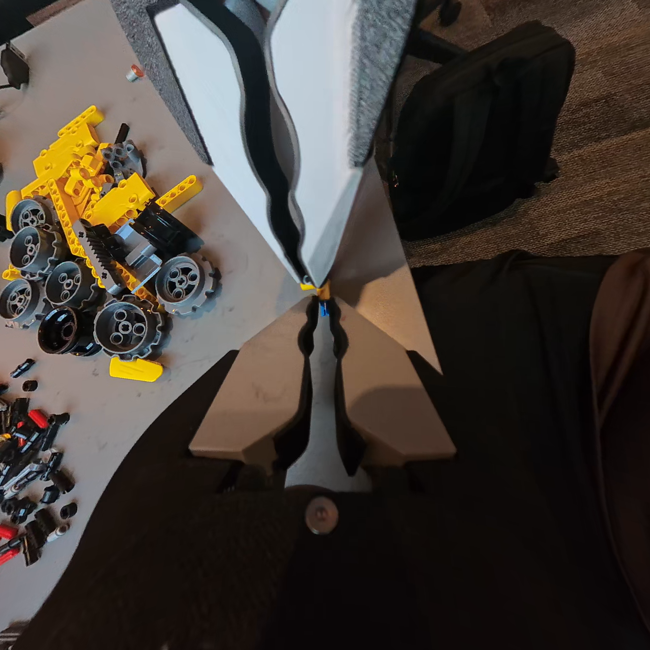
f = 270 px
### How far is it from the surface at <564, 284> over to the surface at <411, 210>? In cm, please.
53.8 centimeters

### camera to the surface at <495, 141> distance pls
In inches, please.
20.3 inches

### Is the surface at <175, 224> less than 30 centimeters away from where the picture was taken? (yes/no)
Yes

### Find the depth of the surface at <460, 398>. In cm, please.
7.7 centimeters

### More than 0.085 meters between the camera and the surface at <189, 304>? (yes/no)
Yes

